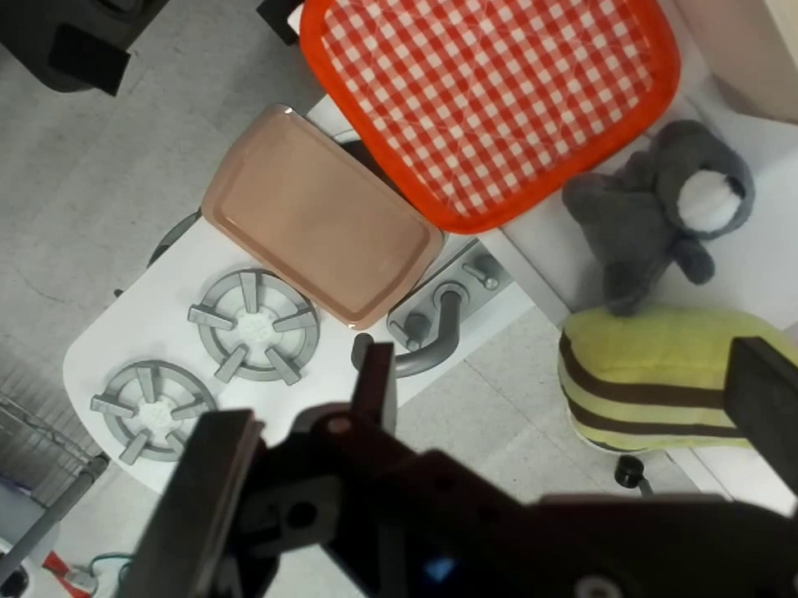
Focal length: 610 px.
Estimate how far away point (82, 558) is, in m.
1.397
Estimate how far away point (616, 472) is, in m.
1.223
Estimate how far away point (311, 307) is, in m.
0.649
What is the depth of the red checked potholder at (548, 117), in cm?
21.3
